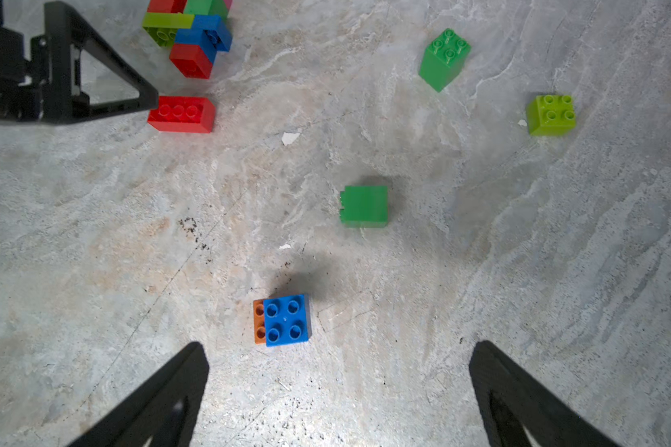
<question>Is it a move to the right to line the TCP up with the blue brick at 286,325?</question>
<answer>no</answer>
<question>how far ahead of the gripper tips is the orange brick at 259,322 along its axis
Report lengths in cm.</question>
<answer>9.5</answer>
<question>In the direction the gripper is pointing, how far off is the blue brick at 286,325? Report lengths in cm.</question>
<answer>8.2</answer>
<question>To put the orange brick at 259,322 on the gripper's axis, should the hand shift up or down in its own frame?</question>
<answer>down</answer>
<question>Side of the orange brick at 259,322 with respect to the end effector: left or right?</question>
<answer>left</answer>
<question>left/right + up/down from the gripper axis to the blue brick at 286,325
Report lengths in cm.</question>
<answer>3.6 to the left, then 8.1 down</answer>
